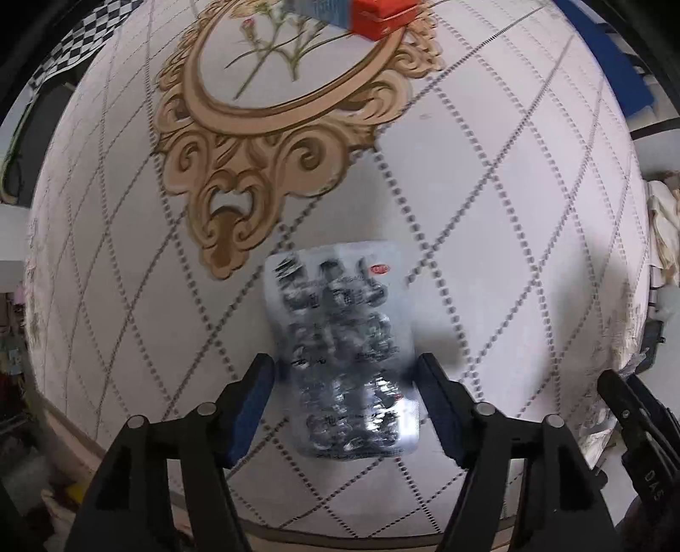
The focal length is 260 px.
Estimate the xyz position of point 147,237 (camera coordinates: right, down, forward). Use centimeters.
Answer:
(-13.5, -3.8, 14.1)

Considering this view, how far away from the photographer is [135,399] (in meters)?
0.150

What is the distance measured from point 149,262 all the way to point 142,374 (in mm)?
86

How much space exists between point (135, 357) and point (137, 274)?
64 mm

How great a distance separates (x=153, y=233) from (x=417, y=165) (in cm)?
17.2

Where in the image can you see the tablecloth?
(488, 191)

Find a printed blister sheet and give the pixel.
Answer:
(340, 344)

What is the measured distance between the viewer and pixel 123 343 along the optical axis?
0.148 m

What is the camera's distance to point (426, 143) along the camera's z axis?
12.7 centimetres

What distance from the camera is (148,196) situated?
0.139 m

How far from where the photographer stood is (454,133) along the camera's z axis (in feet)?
0.409

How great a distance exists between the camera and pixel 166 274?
142mm

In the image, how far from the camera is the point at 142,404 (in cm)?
15.0

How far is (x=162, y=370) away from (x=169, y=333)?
0.030 metres

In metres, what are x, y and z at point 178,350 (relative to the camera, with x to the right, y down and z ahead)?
(-0.110, 0.039, 0.146)

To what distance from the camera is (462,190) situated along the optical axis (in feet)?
0.420
